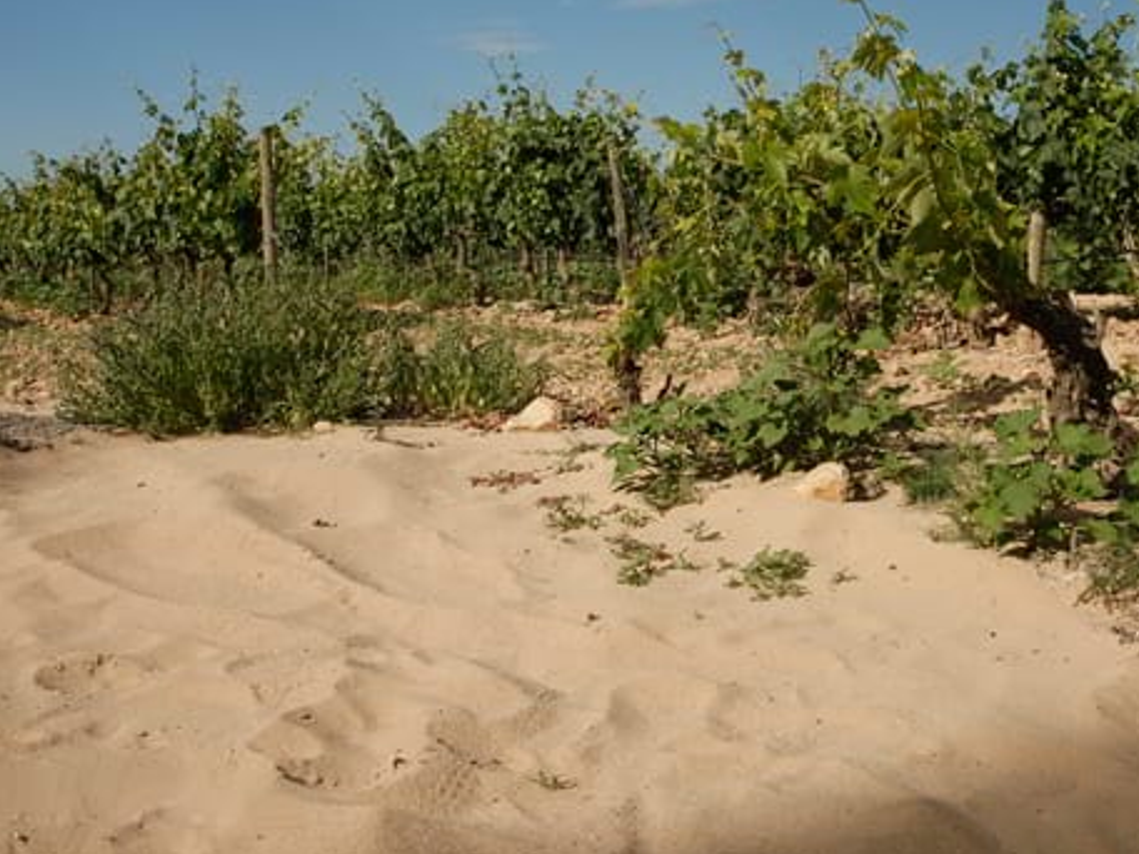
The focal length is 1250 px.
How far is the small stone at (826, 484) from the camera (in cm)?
448.8
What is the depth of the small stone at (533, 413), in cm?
642.4
